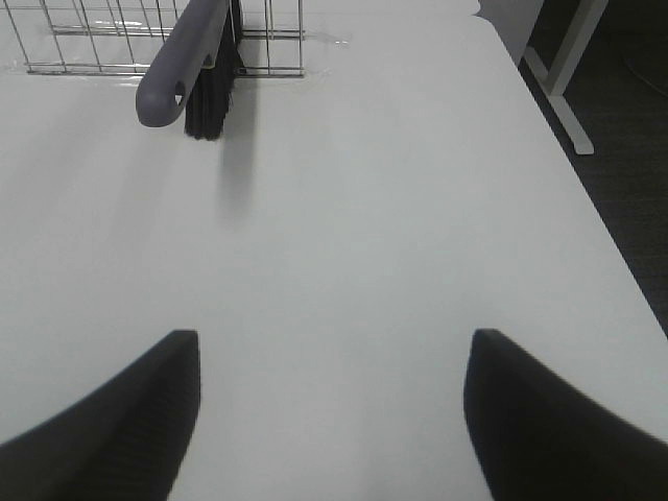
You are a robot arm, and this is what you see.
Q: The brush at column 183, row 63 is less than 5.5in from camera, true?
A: nope
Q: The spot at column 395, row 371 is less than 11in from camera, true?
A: nope
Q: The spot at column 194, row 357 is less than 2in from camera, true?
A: nope
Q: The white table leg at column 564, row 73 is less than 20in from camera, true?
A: nope
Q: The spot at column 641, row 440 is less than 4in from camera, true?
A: yep
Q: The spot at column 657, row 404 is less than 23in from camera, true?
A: yep
